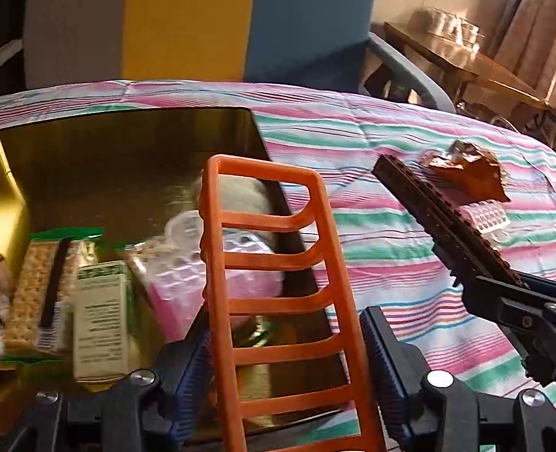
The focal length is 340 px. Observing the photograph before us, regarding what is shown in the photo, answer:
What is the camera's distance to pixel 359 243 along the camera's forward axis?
0.921 feet

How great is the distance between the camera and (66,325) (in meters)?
0.159

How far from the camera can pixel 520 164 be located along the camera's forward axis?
473 mm

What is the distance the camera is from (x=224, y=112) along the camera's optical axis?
0.995 feet

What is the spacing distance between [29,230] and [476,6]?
5.675 ft

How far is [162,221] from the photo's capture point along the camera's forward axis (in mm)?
262

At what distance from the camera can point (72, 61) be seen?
2.640 feet

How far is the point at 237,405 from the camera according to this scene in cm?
8.2

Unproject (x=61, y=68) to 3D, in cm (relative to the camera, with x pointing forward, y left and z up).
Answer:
(80.9, 68.5, 49.1)

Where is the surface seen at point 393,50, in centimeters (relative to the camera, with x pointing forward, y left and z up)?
(85.0, -33.7, 51.8)

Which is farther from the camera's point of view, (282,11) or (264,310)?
(282,11)

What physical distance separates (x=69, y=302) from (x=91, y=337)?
0.039 metres

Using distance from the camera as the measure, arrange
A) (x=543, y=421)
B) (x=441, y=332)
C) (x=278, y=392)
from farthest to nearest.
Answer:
(x=441, y=332) > (x=278, y=392) > (x=543, y=421)

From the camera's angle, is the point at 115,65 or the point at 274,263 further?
the point at 115,65

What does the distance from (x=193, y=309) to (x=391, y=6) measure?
143.6 cm

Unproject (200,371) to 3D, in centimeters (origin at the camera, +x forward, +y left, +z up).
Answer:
(9.0, 2.3, -4.3)

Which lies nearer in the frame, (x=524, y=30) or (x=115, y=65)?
(x=115, y=65)

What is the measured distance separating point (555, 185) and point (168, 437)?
66.4 cm

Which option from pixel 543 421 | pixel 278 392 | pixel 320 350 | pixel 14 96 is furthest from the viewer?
pixel 14 96

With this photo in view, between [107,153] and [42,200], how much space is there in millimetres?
81

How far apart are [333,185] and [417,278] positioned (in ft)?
0.414

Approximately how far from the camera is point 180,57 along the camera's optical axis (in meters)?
0.867

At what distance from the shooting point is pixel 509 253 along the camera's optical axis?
0.304m
